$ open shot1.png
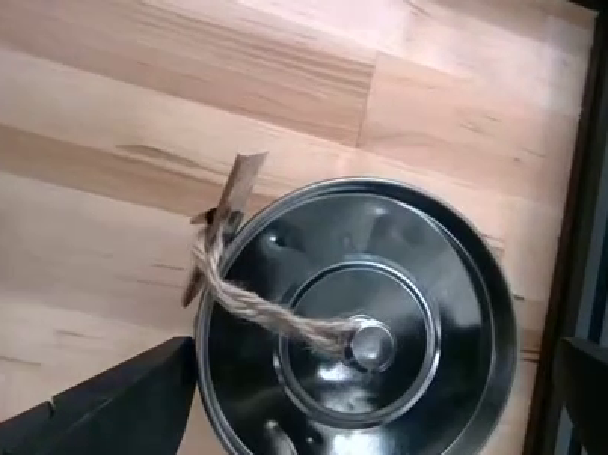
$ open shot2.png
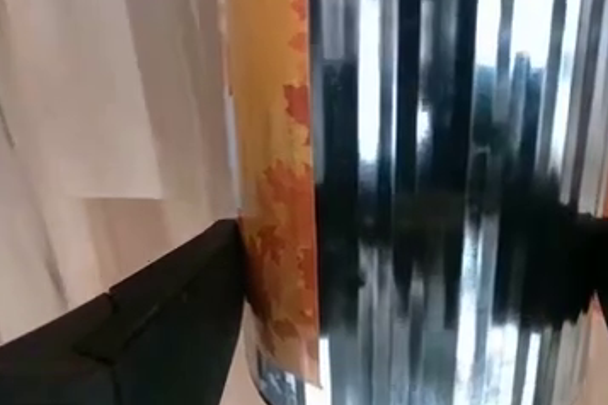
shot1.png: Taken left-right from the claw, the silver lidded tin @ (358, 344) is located 0.6cm left.
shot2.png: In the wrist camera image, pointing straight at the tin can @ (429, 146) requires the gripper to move up.
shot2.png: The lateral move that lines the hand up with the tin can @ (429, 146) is 0.4cm left.
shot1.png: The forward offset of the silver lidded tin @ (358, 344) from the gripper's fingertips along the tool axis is 0.8cm.
